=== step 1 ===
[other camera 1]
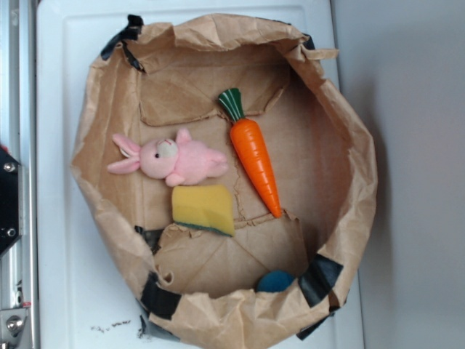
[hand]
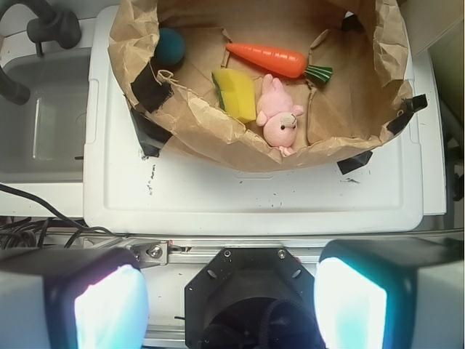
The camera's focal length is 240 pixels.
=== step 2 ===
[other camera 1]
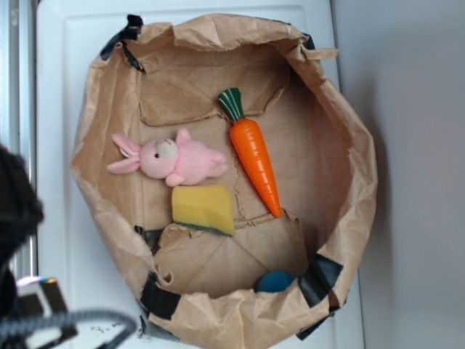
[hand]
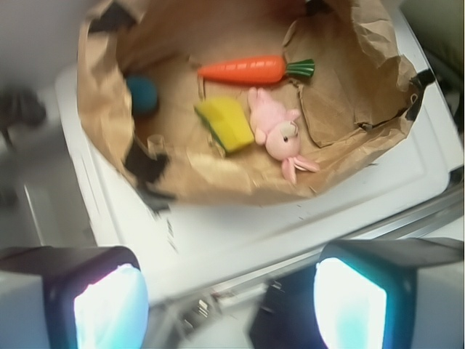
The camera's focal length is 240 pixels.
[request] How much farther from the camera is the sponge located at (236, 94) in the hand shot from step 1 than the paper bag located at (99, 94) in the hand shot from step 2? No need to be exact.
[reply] 8 cm
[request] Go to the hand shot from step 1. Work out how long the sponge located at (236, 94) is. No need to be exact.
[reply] 6 cm
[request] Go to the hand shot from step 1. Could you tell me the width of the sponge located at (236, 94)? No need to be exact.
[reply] 4 cm
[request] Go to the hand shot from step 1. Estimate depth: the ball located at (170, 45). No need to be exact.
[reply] 26 cm
